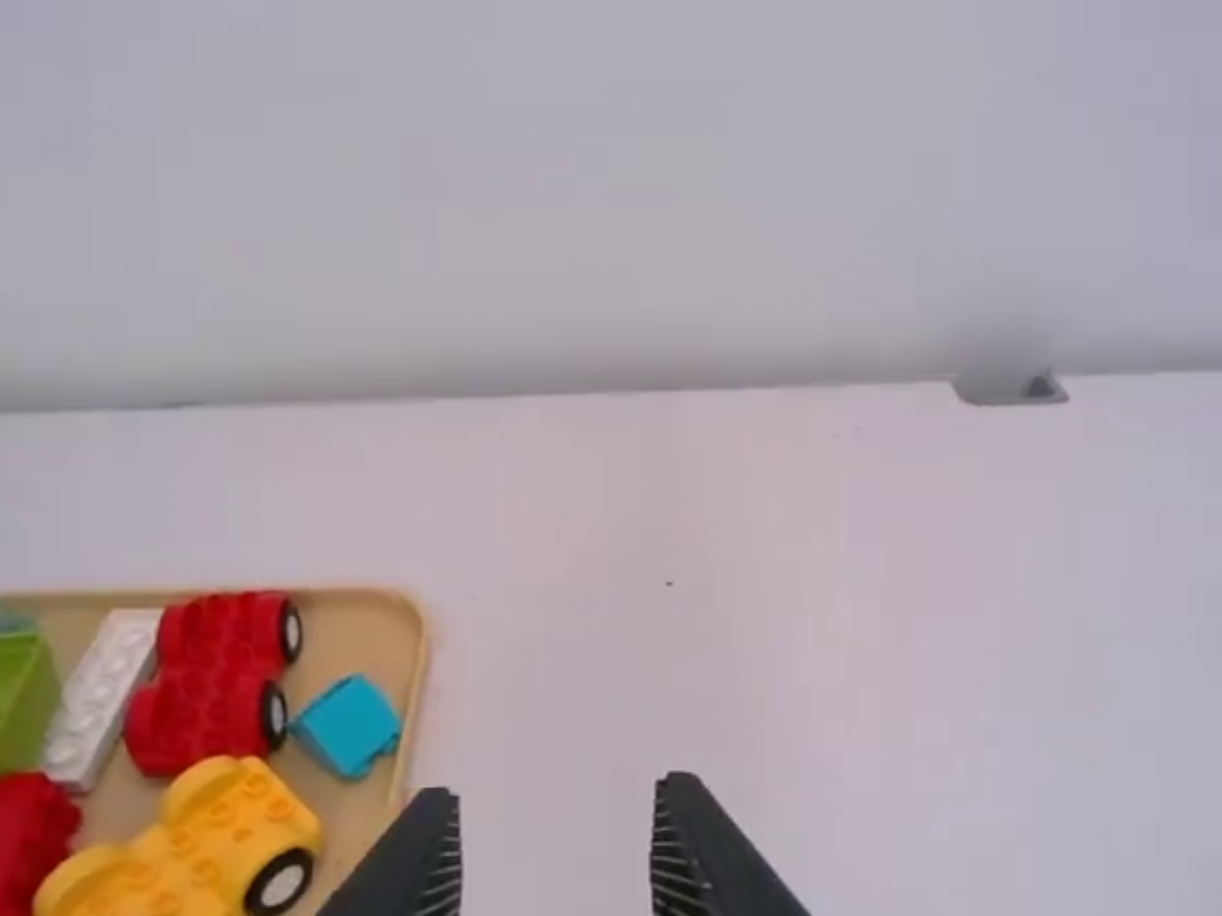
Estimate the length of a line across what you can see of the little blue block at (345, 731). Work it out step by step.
Physical size ≈ 3.8 cm
Opposite edges: (316, 761), (384, 693)
Size in the image = √((384 - 316)² + (761 - 693)²) = 96 px
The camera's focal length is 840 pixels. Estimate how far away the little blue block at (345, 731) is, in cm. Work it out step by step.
Distance from the camera = focal length · physical size / size in the image = 840 · 3.8 / 96 = 33.2 cm
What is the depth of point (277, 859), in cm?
29.8
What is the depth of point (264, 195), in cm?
50.9
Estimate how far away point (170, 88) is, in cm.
47.0
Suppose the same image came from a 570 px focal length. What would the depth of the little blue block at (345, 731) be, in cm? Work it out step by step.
Distance from the camera = focal length · physical size / size in the image = 570 · 3.8 / 96 = 22.6 cm
